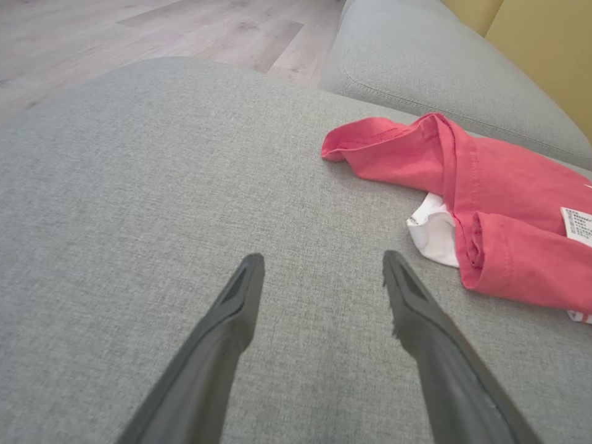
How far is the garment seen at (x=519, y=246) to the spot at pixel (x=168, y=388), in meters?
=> 0.187 meters
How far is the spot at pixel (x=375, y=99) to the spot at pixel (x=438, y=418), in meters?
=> 0.527 meters
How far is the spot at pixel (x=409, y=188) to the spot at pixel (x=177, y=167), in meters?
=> 0.165 meters
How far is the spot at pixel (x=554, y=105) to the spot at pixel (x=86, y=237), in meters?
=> 0.869 meters
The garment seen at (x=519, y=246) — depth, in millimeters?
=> 163 millimeters
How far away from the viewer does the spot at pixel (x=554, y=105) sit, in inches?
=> 24.4 inches
